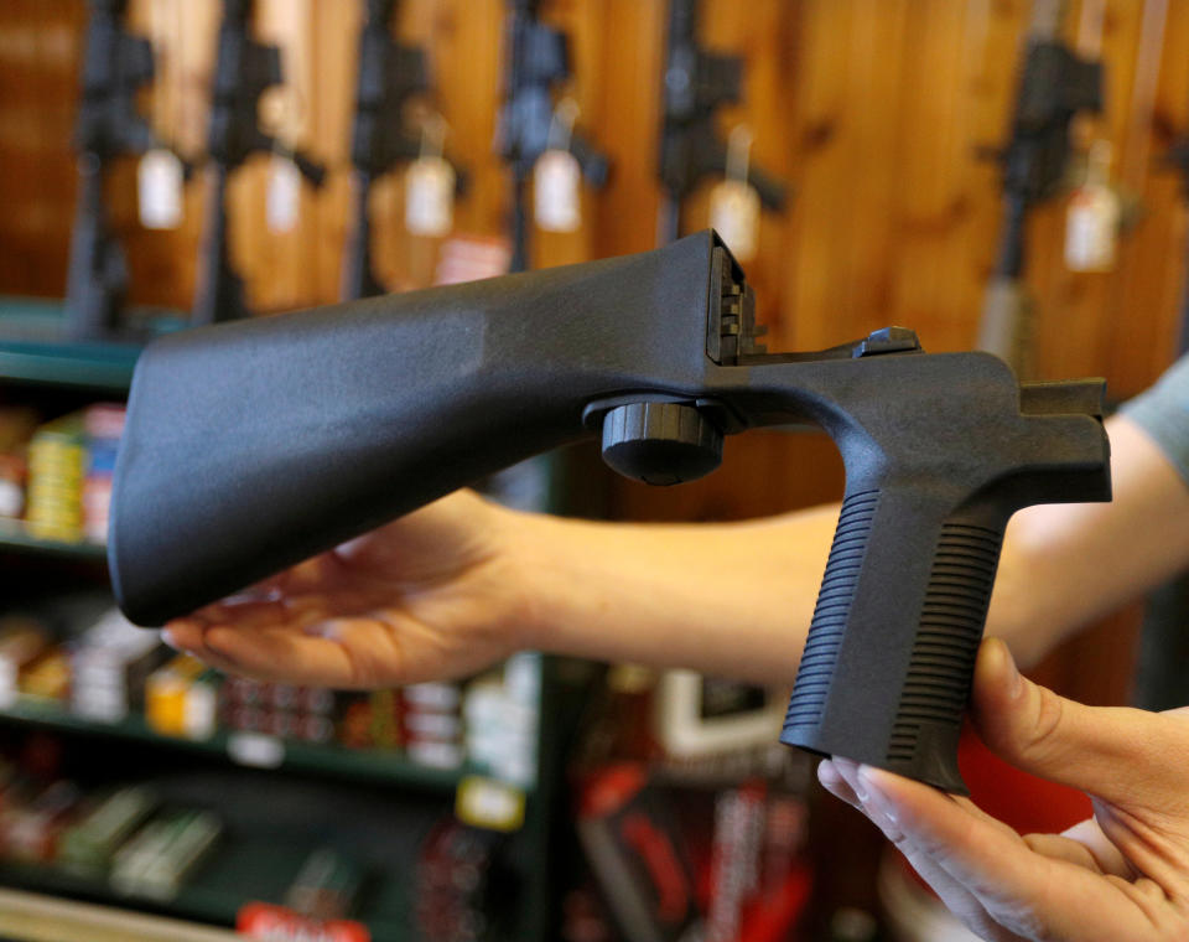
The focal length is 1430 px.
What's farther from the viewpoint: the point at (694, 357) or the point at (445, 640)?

The point at (445, 640).

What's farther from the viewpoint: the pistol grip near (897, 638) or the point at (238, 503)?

The point at (238, 503).

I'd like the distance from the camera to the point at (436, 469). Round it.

44 centimeters.

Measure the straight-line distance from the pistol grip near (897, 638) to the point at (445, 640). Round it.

21 centimeters.

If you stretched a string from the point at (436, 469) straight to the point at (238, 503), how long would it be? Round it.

7 centimeters.

